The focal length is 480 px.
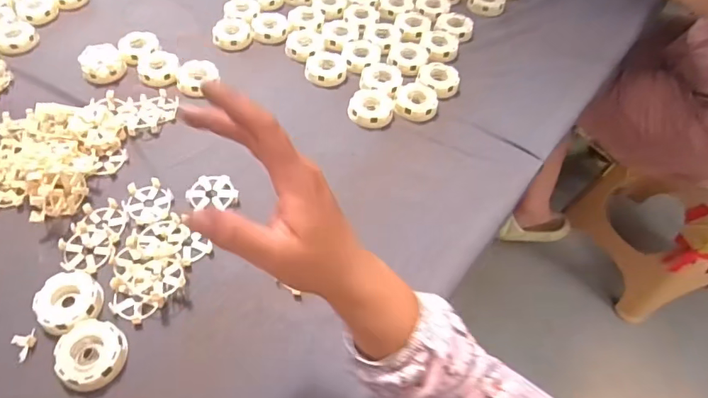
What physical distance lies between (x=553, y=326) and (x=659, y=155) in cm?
58.0

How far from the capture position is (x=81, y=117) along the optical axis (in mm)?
637

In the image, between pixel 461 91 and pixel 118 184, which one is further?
pixel 461 91

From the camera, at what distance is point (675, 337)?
1.279m

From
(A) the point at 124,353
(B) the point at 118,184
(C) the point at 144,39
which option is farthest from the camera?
(C) the point at 144,39

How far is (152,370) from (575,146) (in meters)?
1.573

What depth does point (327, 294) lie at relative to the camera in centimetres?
32.3

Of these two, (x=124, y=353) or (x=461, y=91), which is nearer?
(x=124, y=353)

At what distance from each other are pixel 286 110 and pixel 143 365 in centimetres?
40.8

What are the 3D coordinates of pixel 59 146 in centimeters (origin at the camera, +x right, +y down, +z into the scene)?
(-38.6, -6.9, 59.2)

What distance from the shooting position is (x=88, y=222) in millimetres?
566

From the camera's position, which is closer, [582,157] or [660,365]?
[660,365]

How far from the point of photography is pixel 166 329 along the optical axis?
50.8cm

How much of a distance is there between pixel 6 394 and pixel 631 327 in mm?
1420

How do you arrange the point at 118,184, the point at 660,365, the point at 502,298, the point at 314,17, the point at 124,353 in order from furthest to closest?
the point at 502,298 > the point at 660,365 > the point at 314,17 > the point at 118,184 > the point at 124,353

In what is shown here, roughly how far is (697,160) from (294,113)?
0.844 m

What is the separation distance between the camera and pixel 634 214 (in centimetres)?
166.2

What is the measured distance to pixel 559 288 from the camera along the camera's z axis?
4.701 feet

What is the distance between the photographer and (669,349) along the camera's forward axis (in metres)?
1.279

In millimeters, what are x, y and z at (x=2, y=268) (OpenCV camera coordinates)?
(-411, 81, 526)

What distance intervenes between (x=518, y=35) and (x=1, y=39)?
35.56 inches

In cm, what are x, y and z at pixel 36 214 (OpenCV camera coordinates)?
(-38.8, 2.0, 55.1)

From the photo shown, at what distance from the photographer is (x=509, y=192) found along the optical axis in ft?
2.140
